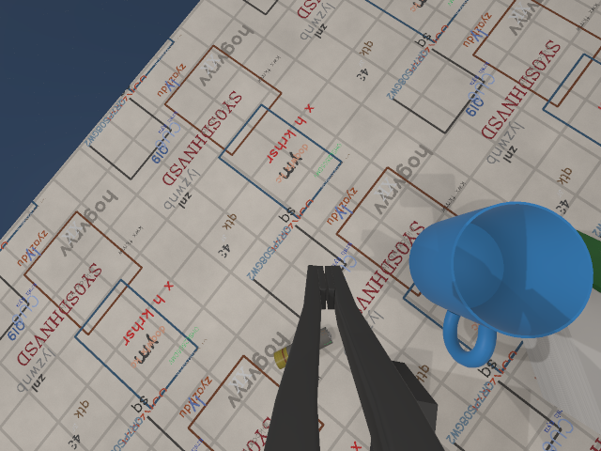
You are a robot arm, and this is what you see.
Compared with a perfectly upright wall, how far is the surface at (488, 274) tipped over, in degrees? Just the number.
90
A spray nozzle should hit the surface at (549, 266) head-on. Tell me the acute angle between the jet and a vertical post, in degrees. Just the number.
90
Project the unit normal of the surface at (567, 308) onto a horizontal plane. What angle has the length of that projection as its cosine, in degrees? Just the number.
0
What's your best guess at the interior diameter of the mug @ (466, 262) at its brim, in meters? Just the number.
0.077
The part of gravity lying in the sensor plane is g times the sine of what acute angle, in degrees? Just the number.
7
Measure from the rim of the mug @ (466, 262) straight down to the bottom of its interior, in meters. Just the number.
0.073
